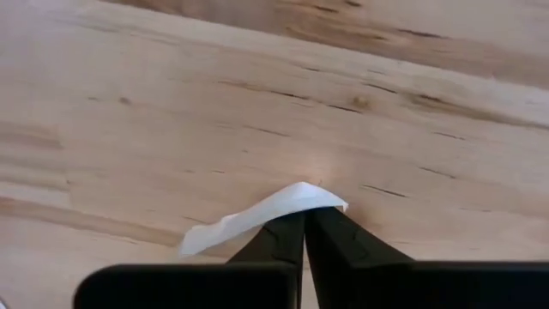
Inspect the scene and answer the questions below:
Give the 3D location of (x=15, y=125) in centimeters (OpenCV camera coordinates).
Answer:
(-8.6, -0.9, 8.9)

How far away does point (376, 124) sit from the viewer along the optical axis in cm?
8.2

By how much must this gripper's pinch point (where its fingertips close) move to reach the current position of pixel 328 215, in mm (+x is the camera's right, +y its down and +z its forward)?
(4, 0, -27)

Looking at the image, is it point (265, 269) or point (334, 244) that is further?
point (334, 244)

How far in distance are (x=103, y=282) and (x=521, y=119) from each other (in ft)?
0.34

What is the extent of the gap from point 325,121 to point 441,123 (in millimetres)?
33

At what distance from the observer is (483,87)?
0.247 ft

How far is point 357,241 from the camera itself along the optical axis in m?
0.07

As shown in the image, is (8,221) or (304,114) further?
(8,221)

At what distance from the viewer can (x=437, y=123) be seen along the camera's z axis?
80 mm

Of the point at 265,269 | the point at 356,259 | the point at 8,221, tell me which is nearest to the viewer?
the point at 265,269

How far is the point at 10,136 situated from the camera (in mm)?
91

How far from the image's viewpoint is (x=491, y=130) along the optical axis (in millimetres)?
80

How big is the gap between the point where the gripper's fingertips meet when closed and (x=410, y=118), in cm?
4.9

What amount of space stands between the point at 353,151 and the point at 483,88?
3.9 centimetres

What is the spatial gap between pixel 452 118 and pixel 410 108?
0.01 m

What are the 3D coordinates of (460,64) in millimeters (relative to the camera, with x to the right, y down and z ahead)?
(48, -24, 73)

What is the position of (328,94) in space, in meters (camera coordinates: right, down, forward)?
(0.014, -0.017, 0.079)

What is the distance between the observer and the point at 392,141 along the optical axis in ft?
0.28

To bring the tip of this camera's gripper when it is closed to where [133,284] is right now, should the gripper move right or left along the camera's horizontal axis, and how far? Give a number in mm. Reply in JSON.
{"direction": "left", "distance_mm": 29}

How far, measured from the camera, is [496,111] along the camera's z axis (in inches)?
3.06

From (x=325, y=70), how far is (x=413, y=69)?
0.02 meters

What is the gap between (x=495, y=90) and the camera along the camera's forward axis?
0.07 meters

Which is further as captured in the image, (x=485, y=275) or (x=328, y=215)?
(x=328, y=215)

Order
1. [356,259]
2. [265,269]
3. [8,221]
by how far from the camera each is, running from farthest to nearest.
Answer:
[8,221], [356,259], [265,269]
